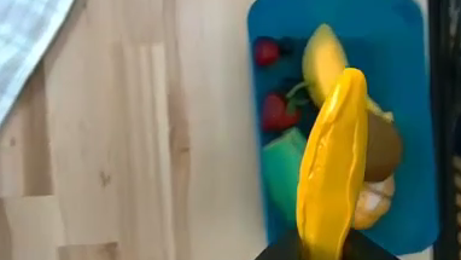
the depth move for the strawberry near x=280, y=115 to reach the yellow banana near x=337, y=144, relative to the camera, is closer
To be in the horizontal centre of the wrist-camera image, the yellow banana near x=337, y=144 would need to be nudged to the left.
